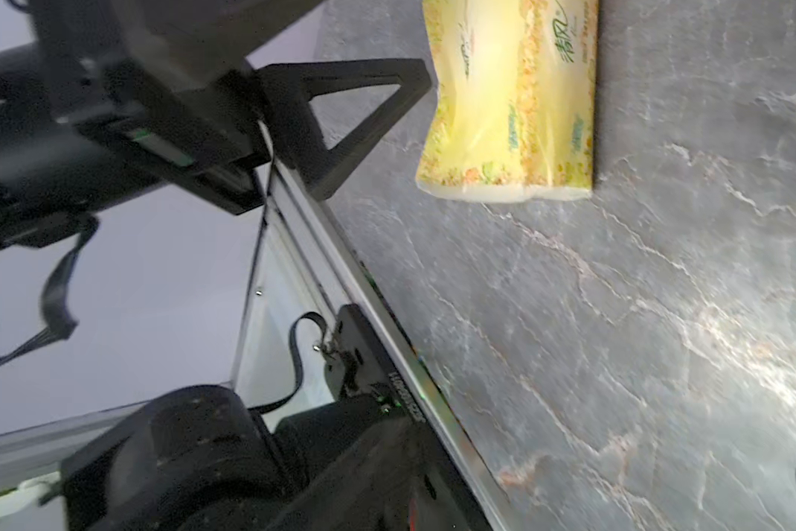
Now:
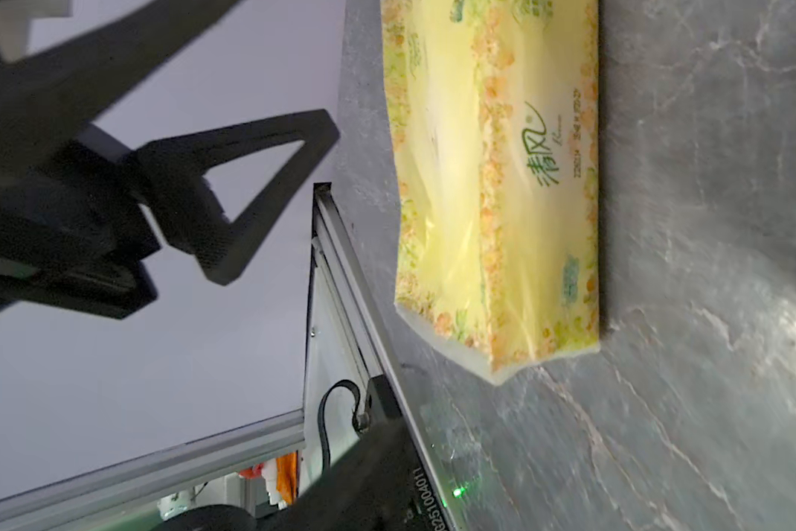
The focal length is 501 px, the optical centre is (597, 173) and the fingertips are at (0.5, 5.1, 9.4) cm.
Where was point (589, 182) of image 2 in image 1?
[591, 69]
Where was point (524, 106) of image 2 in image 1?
[555, 3]
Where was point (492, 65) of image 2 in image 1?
out of view
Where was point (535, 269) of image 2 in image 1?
[556, 118]
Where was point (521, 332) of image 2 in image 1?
[544, 162]
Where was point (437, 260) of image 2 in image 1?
[461, 139]
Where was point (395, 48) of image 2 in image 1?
out of view
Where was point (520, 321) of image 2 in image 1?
[544, 154]
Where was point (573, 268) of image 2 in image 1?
[579, 126]
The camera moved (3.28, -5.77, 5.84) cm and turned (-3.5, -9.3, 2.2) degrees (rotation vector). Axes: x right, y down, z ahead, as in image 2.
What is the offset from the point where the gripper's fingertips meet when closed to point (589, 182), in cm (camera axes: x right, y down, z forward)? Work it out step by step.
Same point in image 1: (591, 69)
Lens distortion: small, but non-square pixels can throw off triangulation
Estimated depth ≈ 15.4 cm
Right of the camera = (x - centre x) × depth / focal length = (589 - 597) × 15.4 / 501 = -0.2 cm
Down from the camera = (y - centre y) × depth / focal length = (182 - 173) × 15.4 / 501 = 0.3 cm
Offset = (right, down, depth) - fingertips = (-0.2, 0.3, 15.4) - (0.5, 5.1, 9.4) = (-0.7, -4.8, 6.0) cm
Between the fingers? no
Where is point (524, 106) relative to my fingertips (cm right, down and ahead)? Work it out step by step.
Same point in image 1: (555, 3)
Lens distortion: small, but non-square pixels can throw off triangulation
Estimated depth ≈ 14.0 cm
Right of the camera ≈ -2.0 cm
Down from the camera ≈ -1.7 cm
Offset = (right, down, depth) - fingertips = (-2.0, -1.7, 14.0) - (0.5, 5.1, 9.4) = (-2.5, -6.8, 4.6) cm
Between the fingers? no
